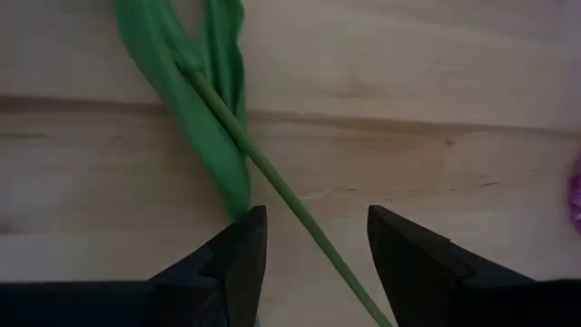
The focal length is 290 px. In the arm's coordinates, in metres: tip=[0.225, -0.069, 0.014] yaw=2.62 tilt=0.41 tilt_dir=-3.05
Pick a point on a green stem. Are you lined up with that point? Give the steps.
Green stem: at (290, 195)
Going straight down, the gripper lands at: (298, 203)
Offset right in the image ~ -0.003 m
Offset up in the image ~ 0.003 m
Image right, in the arm's axes = (cos(yaw), sin(yaw)) = (cos(2.62), sin(2.62)) = (-0.867, 0.498)
Image up, in the arm's axes = (-sin(yaw), cos(yaw)) = (-0.498, -0.867)
Move = offset right * image right + offset up * image up = -0.003 * (-0.867, 0.498) + 0.003 * (-0.498, -0.867) = (0.001, -0.004) m
New position = tip + move = (0.225, -0.069) + (0.001, -0.004) = (0.226, -0.073) m
Distance to move = sqrt(0.001**2 + (-0.004)**2) = 0.004 m
Lined up (within 0.02 m)? 0.004 < 0.02, so yes
